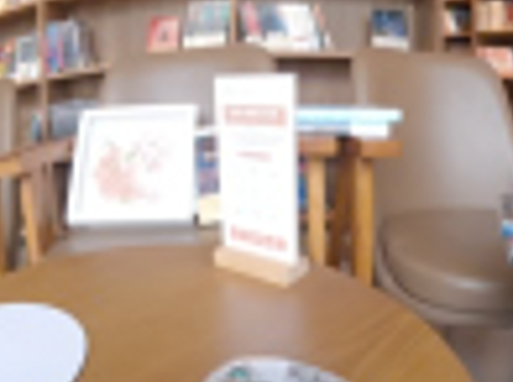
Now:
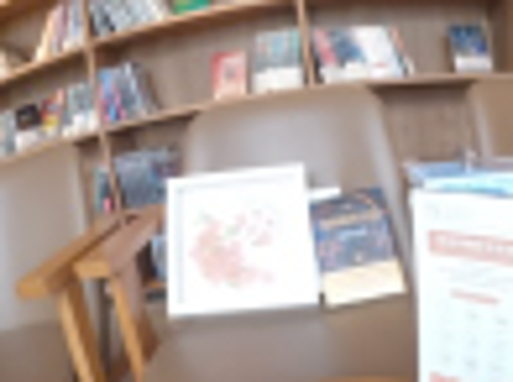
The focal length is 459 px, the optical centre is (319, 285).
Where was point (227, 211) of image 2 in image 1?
[127, 140]
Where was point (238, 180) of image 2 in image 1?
[140, 114]
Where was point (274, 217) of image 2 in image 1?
[166, 147]
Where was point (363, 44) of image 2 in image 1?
[287, 18]
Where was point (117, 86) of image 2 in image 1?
[61, 39]
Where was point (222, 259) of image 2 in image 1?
[117, 179]
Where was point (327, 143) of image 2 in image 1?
hidden
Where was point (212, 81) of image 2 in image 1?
[146, 41]
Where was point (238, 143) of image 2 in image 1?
[145, 85]
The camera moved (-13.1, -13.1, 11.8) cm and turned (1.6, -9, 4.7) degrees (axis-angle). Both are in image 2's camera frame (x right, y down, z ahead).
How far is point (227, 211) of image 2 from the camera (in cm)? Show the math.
In image 1: (127, 140)
Lens distortion: too large to triangulate
Estimated depth ≈ 93.2 cm
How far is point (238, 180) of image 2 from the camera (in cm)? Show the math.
In image 1: (140, 114)
Lens distortion: too large to triangulate
Estimated depth ≈ 93.6 cm
